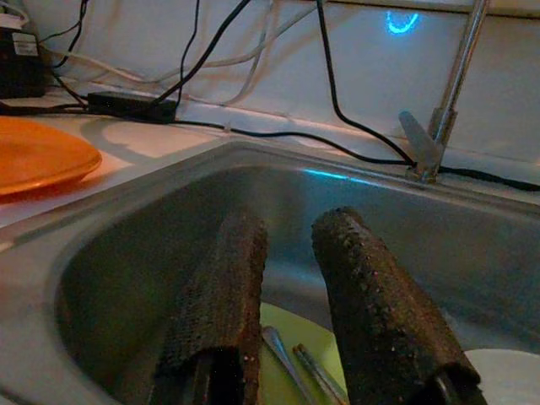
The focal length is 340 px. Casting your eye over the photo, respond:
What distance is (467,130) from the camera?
0.447 meters

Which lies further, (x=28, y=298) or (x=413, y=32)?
(x=413, y=32)

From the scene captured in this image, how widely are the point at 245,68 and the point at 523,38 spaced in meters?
0.352

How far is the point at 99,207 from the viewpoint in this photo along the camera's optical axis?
0.843 feet

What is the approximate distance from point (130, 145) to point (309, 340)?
31.5cm

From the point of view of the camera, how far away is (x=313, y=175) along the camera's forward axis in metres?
0.429

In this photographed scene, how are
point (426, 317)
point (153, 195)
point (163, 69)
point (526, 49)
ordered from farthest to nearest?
1. point (163, 69)
2. point (526, 49)
3. point (153, 195)
4. point (426, 317)

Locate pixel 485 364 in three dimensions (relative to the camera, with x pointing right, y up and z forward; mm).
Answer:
(205, -157, 320)

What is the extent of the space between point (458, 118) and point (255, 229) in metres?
0.455

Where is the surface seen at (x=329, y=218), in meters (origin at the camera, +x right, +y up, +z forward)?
(0.016, -0.005, 0.095)

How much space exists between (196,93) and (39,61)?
1.000 feet

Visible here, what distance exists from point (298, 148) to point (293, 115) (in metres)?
0.063

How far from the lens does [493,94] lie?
0.421 m

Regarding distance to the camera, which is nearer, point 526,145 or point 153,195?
point 153,195

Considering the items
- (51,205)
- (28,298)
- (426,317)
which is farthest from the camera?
(51,205)

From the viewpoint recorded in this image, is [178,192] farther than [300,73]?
No

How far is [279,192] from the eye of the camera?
432mm

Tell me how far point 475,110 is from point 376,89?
5.05 inches

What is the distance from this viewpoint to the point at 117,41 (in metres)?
0.567

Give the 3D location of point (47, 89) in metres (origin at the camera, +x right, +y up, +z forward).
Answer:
(-0.415, 0.206, 0.624)

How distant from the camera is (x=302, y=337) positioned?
379mm

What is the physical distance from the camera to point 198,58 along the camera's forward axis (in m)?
0.518

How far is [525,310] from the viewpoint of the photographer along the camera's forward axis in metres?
0.374
